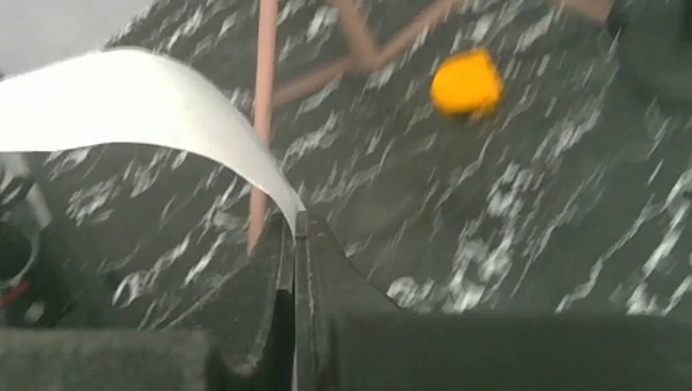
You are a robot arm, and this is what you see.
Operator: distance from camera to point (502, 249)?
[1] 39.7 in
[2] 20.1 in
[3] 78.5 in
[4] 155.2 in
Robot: [2] 20.1 in
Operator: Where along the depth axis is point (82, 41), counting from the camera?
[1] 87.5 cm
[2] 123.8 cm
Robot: [1] 87.5 cm
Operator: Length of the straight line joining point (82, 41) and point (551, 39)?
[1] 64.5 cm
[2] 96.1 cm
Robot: [1] 64.5 cm
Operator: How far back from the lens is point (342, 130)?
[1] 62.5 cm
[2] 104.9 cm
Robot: [1] 62.5 cm
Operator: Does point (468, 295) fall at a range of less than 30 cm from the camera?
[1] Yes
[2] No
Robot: [2] No
